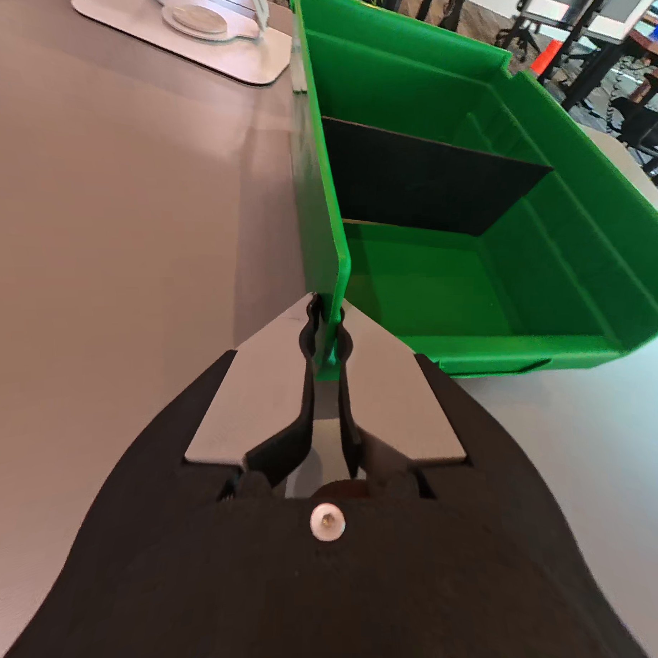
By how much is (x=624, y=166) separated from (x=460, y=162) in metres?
0.549

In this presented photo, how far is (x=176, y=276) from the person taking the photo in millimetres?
188

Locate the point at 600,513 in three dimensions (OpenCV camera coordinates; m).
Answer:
(0.172, 0.117, 0.187)

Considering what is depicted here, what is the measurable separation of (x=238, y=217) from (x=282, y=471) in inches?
8.12

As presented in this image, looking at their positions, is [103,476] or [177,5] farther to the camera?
[177,5]

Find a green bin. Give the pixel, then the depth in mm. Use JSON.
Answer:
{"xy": [562, 190], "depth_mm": 216}

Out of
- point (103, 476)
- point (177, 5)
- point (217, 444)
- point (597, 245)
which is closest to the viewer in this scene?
point (217, 444)

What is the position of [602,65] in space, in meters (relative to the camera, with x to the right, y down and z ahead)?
(1.791, -1.738, 1.891)

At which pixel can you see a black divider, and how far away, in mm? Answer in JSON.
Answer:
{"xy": [421, 179], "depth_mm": 216}

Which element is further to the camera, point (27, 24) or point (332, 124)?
point (27, 24)

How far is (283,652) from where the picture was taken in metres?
0.038

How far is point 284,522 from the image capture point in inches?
1.97

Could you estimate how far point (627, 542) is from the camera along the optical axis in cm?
18.3

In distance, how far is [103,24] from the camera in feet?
0.999

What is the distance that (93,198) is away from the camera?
200 mm

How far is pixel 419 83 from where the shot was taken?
0.883ft

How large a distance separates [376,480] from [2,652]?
151 mm

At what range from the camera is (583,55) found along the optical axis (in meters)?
3.741

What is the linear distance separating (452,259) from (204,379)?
24.4 centimetres
